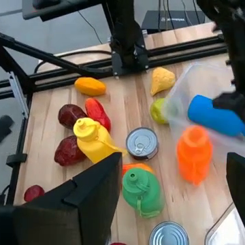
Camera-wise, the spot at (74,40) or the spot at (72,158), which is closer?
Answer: spot at (72,158)
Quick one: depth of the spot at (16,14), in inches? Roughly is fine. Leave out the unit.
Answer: 111
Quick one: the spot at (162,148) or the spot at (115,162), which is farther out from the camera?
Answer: spot at (162,148)
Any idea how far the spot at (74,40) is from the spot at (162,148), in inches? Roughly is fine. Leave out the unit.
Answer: 79
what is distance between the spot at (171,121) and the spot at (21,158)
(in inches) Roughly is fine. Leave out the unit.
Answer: 18
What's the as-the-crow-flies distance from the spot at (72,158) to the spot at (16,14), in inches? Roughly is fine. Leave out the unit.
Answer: 112
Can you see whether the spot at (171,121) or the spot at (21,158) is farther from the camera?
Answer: spot at (21,158)
